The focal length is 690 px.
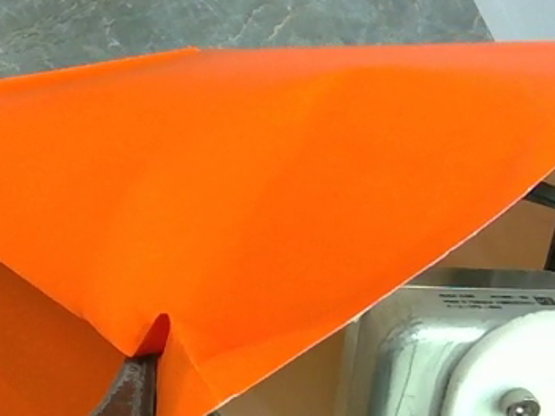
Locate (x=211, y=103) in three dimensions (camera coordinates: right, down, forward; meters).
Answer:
(-0.017, -0.025, 0.170)

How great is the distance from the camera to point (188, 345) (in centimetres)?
12.0

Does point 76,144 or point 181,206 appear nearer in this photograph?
point 181,206

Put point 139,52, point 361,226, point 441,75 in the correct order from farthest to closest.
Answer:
point 139,52, point 441,75, point 361,226

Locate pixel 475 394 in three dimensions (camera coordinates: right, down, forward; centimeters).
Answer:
(3.0, 2.9, 11.0)

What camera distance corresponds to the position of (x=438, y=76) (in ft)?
0.51

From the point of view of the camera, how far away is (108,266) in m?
0.14

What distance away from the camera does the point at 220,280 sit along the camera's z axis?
131 mm

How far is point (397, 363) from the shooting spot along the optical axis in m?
0.11

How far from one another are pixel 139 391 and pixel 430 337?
0.158 ft

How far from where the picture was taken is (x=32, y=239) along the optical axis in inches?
5.73

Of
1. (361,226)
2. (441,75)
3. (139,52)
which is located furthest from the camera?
(139,52)

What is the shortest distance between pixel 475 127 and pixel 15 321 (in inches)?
4.27

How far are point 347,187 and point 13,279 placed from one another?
0.249ft

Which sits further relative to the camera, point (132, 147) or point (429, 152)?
point (132, 147)

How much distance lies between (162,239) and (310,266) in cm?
3.2

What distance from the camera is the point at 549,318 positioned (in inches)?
4.32

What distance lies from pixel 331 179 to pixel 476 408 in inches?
2.09

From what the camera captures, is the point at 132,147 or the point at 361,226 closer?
the point at 361,226

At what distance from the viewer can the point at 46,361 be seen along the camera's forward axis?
5.92 inches

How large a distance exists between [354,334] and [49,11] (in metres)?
0.39

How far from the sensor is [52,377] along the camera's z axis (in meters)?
0.15

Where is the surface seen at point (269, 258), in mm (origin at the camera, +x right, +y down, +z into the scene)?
(-2, 10, 133)
